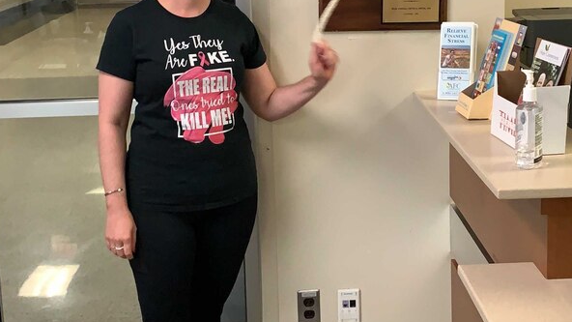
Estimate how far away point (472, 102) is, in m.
1.914
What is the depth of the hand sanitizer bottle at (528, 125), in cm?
157.0
